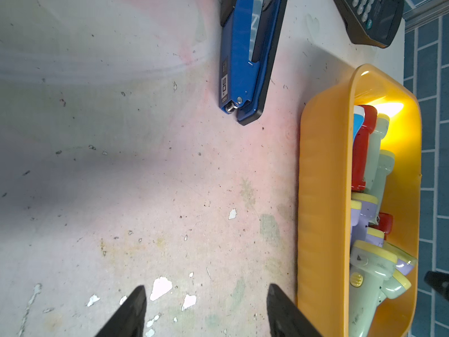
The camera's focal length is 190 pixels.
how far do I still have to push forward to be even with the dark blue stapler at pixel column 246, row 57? 15.0 centimeters
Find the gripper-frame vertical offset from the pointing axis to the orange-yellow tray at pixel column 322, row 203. down by 3.4 centimeters
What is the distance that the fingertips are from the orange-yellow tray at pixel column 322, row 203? 18.4 centimeters
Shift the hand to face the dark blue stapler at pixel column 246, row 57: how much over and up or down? right by 3.9 centimeters, up by 10.4 centimeters
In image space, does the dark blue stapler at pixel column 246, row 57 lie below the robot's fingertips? no
